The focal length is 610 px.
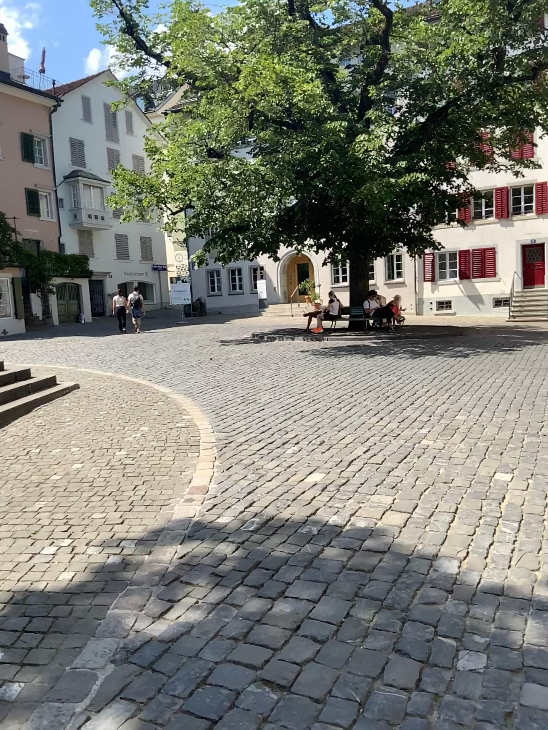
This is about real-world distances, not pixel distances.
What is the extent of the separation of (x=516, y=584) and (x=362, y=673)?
3.46 ft

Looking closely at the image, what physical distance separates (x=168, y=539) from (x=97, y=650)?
1.10 metres

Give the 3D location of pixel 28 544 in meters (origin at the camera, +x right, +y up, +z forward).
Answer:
(-1.50, -1.11, 3.70)

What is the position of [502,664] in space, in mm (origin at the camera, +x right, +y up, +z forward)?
(881, -1171, 2357)

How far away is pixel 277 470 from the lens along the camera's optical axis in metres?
4.83

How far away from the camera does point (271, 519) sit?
3922 millimetres

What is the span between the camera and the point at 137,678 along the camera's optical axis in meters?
2.41

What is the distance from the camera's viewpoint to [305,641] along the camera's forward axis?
8.38 ft

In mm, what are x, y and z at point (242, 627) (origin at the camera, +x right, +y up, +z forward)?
(-144, -1176, 2699)

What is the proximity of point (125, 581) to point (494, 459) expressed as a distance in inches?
118

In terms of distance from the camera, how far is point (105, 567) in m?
3.36

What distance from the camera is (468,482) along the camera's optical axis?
4.38 m

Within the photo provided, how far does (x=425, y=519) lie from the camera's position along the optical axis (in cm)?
382

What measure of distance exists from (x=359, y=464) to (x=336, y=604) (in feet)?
6.86

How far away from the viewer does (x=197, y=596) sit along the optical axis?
301 cm

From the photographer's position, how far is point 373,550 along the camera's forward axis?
11.2ft
